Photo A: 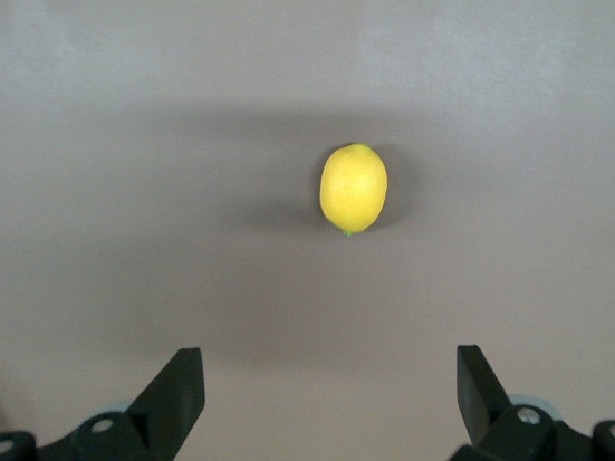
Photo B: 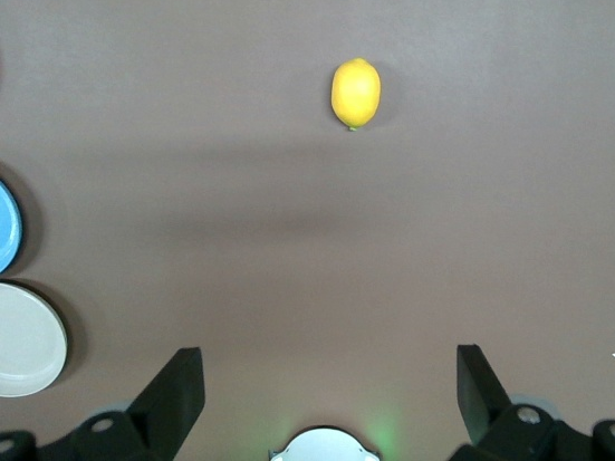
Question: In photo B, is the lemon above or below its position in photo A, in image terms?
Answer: Above.

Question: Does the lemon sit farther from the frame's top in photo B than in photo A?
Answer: No.

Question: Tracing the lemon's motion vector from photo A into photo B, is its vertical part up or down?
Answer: Up.

